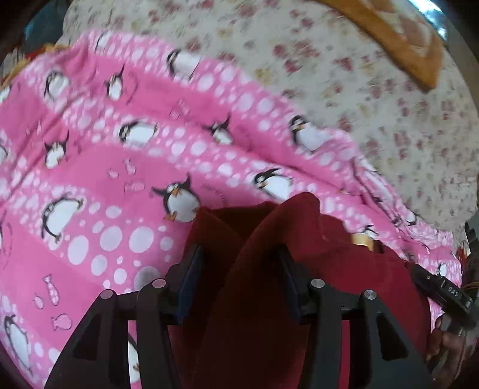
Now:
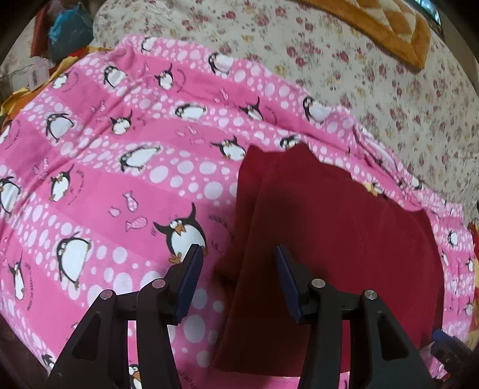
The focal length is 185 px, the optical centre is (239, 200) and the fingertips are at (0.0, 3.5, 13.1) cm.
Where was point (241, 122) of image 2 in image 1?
[201, 149]
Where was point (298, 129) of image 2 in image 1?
[281, 160]
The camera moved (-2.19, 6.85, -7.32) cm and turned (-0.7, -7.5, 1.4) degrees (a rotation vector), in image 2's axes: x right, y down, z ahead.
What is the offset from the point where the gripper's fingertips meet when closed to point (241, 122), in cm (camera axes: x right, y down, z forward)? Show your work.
In image 1: (201, 149)
Lens distortion: too large to triangulate
Estimated depth ≈ 29.3 cm
Right of the camera ≈ 0.3 cm
Down from the camera ≈ -13.2 cm
From the fingertips = (right, down, depth) - fingertips = (0.3, -13.2, 29.3) - (0.0, 3.5, 13.1) = (0.3, -16.7, 16.2) cm
If I closed now, would that point be between the fingertips? no
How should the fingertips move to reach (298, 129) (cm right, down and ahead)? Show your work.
In image 1: (281, 160)
Lens distortion: too large to triangulate
Estimated depth ≈ 30.1 cm
Right of the camera ≈ 10.6 cm
Down from the camera ≈ -12.8 cm
From the fingertips = (right, down, depth) - fingertips = (10.6, -12.8, 30.1) - (0.0, 3.5, 13.1) = (10.6, -16.3, 17.0) cm
If I closed now, would that point be between the fingertips? no
